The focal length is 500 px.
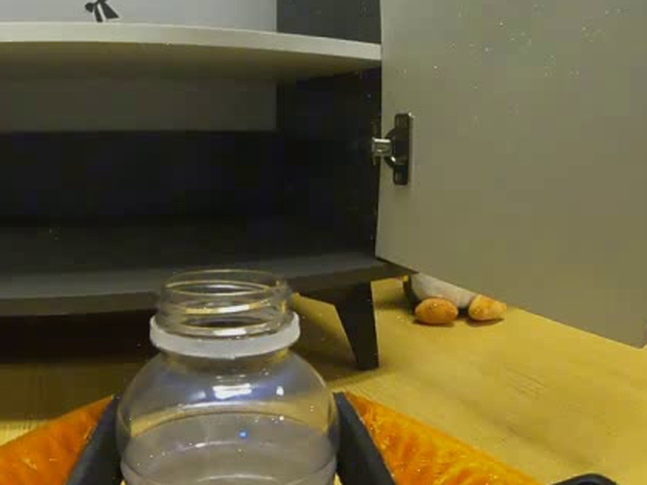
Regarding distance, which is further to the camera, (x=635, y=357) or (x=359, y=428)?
(x=635, y=357)

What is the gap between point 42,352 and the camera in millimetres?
420

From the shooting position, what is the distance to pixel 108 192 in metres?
0.55

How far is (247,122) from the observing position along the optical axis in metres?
0.60

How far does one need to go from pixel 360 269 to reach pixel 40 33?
29.9 centimetres

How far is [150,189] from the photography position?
0.57m

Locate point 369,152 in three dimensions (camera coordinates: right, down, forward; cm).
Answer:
(4.1, -8.6, 42.0)

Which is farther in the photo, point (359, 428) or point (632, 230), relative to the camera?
point (632, 230)

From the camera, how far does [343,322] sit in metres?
0.43

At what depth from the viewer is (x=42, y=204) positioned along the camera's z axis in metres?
0.51

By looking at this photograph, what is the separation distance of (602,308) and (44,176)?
21.86 inches

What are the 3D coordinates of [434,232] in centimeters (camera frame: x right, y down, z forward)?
(8.1, -0.7, 35.9)

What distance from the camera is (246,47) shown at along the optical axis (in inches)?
12.64

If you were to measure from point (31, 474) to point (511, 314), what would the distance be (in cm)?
57.2

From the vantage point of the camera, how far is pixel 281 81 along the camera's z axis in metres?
0.54

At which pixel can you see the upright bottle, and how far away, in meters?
(230, 464), 0.107 meters

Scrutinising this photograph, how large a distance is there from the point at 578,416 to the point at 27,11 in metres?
0.73

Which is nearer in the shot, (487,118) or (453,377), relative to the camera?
(487,118)
